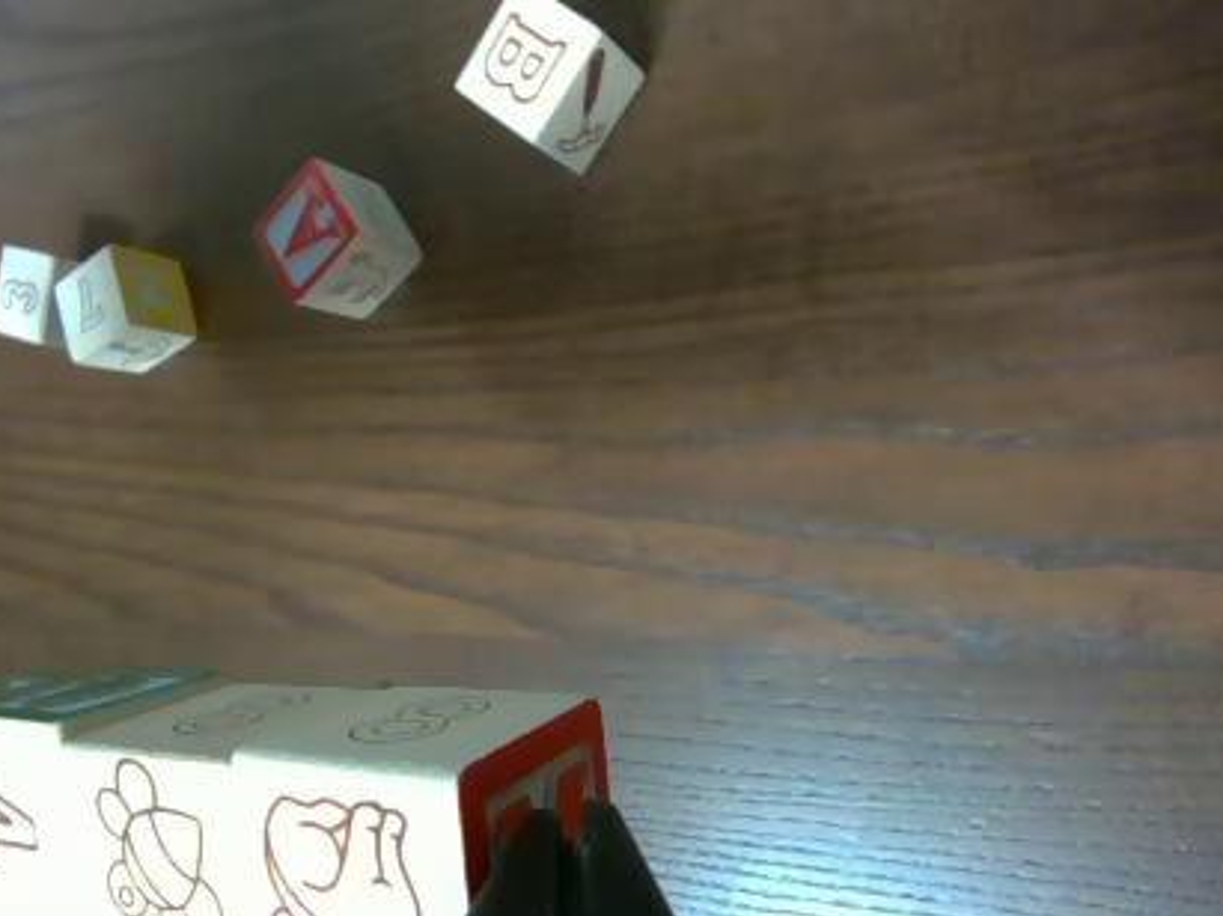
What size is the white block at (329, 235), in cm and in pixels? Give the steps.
Actual size ≈ 4.0 cm
Endpoints: (285, 191), (388, 294)
Size in pixels = sqrt((388 - 285)^2 + (294 - 191)^2) = 146 px
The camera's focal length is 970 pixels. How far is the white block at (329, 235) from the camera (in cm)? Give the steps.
Distance from the camera = focal length * actual size / size in pixels = 970 * 4.0 / 146 = 26.6 cm
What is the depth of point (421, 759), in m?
0.094
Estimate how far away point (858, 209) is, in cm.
22.6
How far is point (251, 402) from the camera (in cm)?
32.1
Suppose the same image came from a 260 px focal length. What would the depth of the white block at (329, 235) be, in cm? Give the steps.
Distance from the camera = focal length * actual size / size in pixels = 260 * 4.0 / 146 = 7.1 cm
